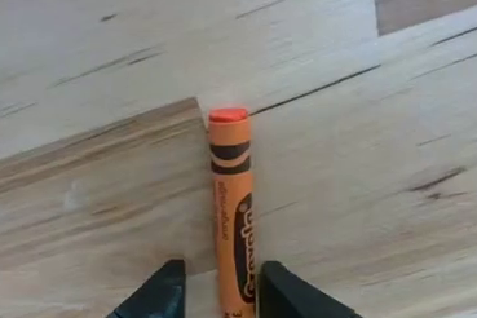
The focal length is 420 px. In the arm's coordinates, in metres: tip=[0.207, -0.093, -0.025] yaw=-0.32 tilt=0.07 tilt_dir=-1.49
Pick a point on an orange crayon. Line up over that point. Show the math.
Orange crayon: at (232, 265)
Spot straight below the gripper: (224, 283)
Gap right in the image ≈ 0.000 m
Gap up in the image ≈ 0.014 m
Image right, in the arm's axes = (cos(yaw), sin(yaw)) = (cos(-0.32), sin(-0.32)) = (0.949, -0.315)
Image up, in the arm's axes = (-sin(yaw), cos(yaw)) = (0.315, 0.949)
Move = gap right · image right + gap up · image up = 0.000 · (0.949, -0.315) + 0.014 · (0.315, 0.949) = (0.004, 0.013) m
Target = tip + move = (0.207, -0.093) + (0.004, 0.013) = (0.211, -0.080) m
Length of the move = √(0.004² + 0.013²) = 0.014 m
Lined up already (within 0.02 m)? 0.014 < 0.02, so yes
